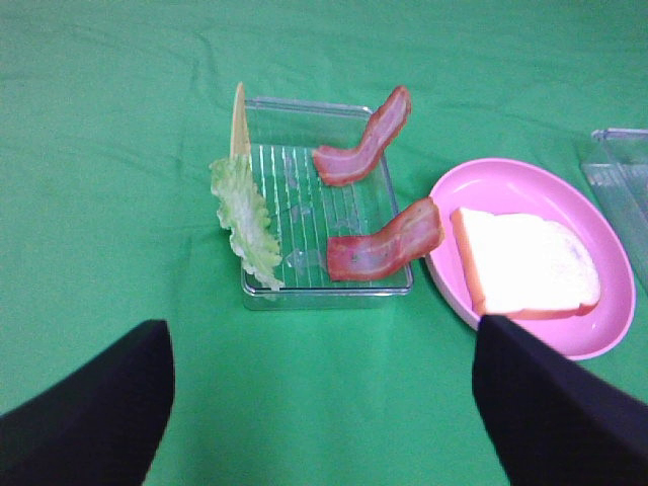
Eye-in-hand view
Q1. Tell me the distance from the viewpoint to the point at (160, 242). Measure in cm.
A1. 40.6 centimetres

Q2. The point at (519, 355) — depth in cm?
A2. 9.8 centimetres

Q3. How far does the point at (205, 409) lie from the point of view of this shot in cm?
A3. 35.0 centimetres

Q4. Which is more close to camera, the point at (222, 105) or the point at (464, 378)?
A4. the point at (464, 378)

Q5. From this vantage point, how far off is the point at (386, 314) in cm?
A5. 42.4 centimetres

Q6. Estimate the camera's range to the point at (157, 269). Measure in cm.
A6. 39.3 centimetres

